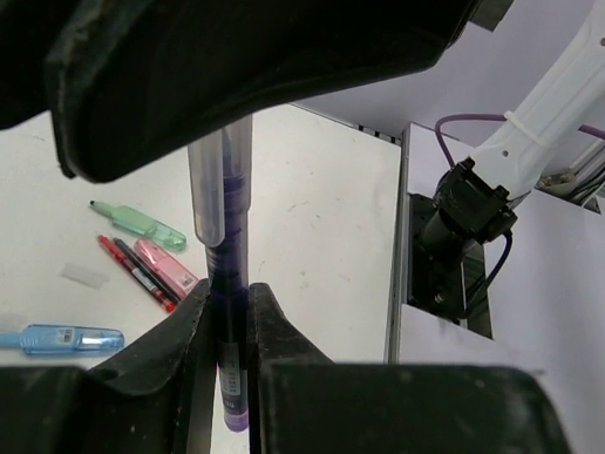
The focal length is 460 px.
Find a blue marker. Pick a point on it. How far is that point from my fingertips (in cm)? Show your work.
Where the fingertips would meet: pixel (234, 292), depth ~ 14.9 cm
Blue marker: pixel (38, 338), depth ~ 39.8 cm
Ahead = object depth - fingertip depth = 39.8 - 14.9 = 24.9 cm
Right of the fingertips ~ -18.0 cm
Down from the fingertips ~ 6.9 cm
Distance = sqrt(ahead**2 + right**2 + down**2) = sqrt(24.9**2 + (-18.0)**2 + 6.9**2) = 31.5 cm
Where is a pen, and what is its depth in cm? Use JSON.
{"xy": [104, 242], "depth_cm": 48.8}
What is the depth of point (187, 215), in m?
0.55
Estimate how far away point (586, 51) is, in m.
0.39
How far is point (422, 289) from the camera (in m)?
0.56
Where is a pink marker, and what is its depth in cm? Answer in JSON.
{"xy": [162, 264], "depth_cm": 48.3}
